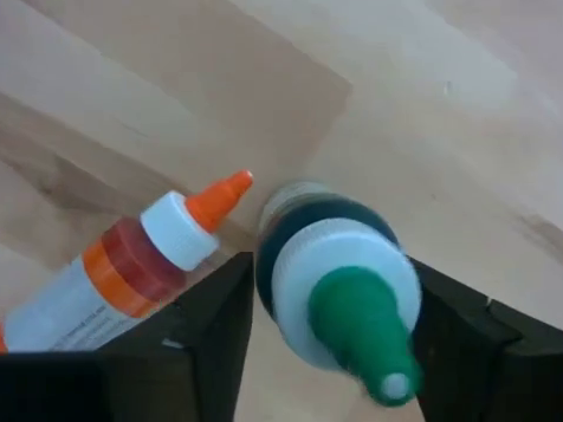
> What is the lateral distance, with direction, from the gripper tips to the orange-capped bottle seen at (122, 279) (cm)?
left by 6.7
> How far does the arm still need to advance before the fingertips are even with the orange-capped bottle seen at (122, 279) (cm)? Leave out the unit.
1.6
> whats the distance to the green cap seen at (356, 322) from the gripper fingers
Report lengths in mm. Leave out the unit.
48
